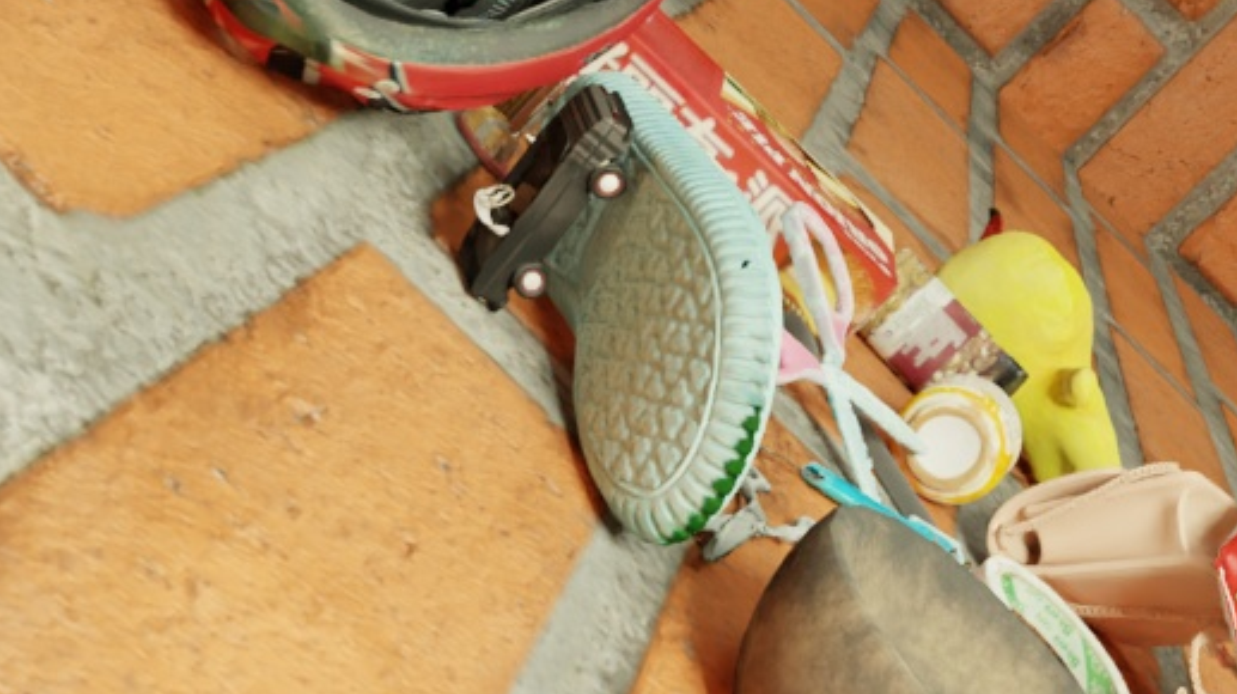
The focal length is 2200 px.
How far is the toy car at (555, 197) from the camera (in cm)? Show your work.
Edge pixels: (624, 102), (466, 292)
Real span ≈ 9.4 cm
Span in pixels = √((624 - 466)² + (292 - 102)²) = 247 px
Depth = focal length × real span / span in pixels = 2200 × 9.4 / 247 = 83.7 cm
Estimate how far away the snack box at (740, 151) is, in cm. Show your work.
Edge pixels: (633, 26), (881, 305)
Real span ≈ 20.3 cm
Span in pixels = √((881 - 633)² + (305 - 26)²) = 373 px
Depth = focal length × real span / span in pixels = 2200 × 20.3 / 373 = 119.7 cm
